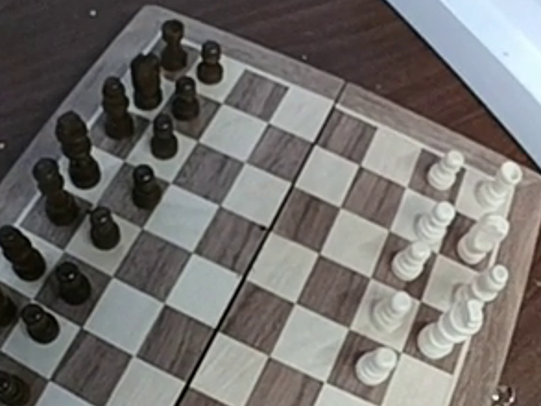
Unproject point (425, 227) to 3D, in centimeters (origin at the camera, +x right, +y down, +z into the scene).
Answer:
(8.4, 1.4, 32.9)

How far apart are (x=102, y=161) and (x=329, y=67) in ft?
0.562

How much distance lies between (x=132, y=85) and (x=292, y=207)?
0.121 metres

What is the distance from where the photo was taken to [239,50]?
15.02 inches

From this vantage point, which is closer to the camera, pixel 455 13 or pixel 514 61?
pixel 455 13

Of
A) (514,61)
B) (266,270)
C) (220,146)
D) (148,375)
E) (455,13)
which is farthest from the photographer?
(514,61)

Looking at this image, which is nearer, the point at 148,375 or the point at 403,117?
the point at 148,375

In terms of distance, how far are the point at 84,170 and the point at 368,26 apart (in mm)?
239

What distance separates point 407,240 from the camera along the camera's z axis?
333mm

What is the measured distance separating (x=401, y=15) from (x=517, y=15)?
0.104 metres

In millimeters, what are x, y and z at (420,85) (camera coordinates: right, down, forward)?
(104, -81, 418)

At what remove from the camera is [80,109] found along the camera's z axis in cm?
34.9

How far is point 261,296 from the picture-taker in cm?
30.8

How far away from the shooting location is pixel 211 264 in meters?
0.313

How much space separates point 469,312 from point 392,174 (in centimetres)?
11.4

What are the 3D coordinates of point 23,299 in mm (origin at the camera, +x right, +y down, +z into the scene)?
(-124, 49, 293)

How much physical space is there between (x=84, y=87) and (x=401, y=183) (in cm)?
19.5

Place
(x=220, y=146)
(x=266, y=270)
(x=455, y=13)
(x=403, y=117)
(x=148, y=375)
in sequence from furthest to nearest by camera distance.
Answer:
(x=455, y=13) → (x=403, y=117) → (x=220, y=146) → (x=266, y=270) → (x=148, y=375)

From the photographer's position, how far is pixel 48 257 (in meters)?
0.305

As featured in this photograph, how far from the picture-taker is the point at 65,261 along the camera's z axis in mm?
305

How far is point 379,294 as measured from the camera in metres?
0.317

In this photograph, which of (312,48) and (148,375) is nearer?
(148,375)

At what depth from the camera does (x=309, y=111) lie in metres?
0.365
